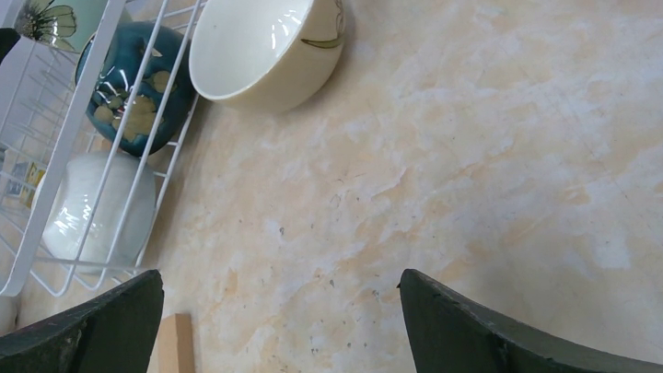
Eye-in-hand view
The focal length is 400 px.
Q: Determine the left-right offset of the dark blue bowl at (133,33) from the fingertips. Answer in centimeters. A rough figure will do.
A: The sideways correction needed to align the end effector with the dark blue bowl at (133,33) is 13 cm to the left.
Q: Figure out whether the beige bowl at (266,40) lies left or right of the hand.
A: To center on the beige bowl at (266,40), the arm must translate left.
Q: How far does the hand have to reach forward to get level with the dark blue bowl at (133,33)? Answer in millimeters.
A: Measured along the approach axis, the fingertips are short of the dark blue bowl at (133,33) by 249 mm.
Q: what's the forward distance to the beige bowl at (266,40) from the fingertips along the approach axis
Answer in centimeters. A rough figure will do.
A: The approach depth from the fingertips to the beige bowl at (266,40) is about 22 cm.
